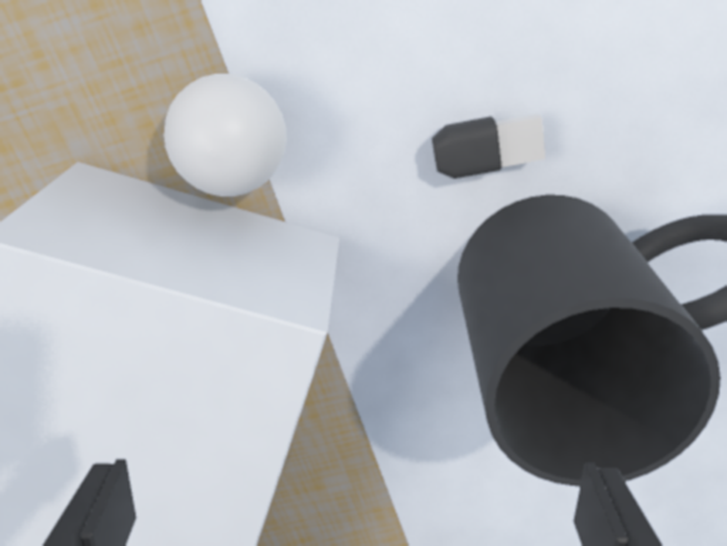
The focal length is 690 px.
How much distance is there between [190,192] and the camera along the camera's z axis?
0.917ft

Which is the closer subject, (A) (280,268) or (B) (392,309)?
(A) (280,268)

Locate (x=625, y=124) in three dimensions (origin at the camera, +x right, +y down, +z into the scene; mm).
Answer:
(101, -57, 264)

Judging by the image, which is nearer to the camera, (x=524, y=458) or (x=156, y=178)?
(x=524, y=458)

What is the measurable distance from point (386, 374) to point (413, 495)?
0.076 metres

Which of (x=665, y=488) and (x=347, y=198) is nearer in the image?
(x=347, y=198)

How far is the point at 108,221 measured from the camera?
0.786 feet

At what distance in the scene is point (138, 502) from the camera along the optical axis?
253 mm

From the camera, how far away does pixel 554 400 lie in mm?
270

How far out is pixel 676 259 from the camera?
0.289 metres

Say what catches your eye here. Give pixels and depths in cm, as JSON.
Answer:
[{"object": "plug", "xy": [487, 145], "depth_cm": 25.4}, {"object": "ball", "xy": [225, 134], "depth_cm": 22.6}, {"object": "box", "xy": [154, 354], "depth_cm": 22.4}, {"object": "mug", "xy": [589, 360], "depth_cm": 28.5}]

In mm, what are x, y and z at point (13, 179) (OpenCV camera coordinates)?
(-142, -38, 279)

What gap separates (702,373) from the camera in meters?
0.218

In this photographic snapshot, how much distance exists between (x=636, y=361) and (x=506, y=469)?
4.22 inches

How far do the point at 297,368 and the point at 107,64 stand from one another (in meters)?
0.136

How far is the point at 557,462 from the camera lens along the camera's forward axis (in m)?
0.237

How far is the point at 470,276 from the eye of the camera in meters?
0.267

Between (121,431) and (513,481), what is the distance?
0.651 feet
